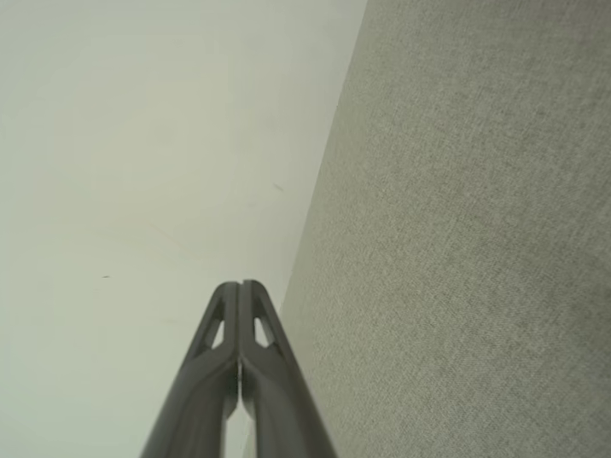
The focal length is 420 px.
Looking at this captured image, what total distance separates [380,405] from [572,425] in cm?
12.7

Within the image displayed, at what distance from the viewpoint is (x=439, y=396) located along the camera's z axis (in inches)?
8.42

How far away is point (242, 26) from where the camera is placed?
525 mm

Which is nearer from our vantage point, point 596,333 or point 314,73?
point 596,333

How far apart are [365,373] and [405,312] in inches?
2.41

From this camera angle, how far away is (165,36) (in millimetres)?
504

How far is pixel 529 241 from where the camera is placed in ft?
0.603

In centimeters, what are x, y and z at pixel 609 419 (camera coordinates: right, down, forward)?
(10.1, 6.3, 14.2)

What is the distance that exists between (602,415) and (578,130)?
0.341 feet

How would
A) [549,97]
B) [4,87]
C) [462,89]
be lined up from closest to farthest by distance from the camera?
[549,97] < [462,89] < [4,87]

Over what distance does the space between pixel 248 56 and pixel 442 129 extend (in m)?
0.349

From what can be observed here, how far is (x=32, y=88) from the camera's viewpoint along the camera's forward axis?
47.7cm

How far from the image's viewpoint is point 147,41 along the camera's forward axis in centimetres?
50.0

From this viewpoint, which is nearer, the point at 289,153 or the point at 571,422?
the point at 571,422

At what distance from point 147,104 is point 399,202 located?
36.9 cm

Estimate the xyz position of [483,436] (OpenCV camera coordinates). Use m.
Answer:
(0.079, 0.092, 0.185)

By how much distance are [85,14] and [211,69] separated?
15.1cm

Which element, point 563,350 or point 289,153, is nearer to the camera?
point 563,350

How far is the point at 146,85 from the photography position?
0.511 meters

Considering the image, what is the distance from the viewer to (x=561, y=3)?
193 millimetres

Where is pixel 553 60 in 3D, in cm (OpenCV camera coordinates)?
(10.1, -6.8, 19.1)

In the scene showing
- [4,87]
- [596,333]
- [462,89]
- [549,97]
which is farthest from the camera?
[4,87]

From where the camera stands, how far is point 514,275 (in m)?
0.187
